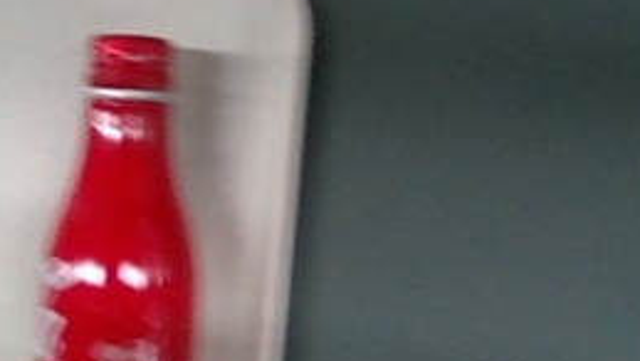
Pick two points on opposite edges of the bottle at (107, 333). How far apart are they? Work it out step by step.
Real size ~ 5.0 cm
Opposite edges: (42, 330), (193, 339)
Size in pixels = sqrt((193 - 42)**2 + (339 - 330)**2) = 151 px
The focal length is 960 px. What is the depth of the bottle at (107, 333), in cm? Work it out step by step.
Depth = focal length * real size / size in pixels = 960 * 5.0 / 151 = 31.8 cm
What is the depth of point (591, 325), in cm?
33.1
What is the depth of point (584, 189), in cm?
33.5
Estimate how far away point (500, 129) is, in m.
0.340
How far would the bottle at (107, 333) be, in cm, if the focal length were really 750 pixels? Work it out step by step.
Depth = focal length * real size / size in pixels = 750 * 5.0 / 151 = 24.8 cm
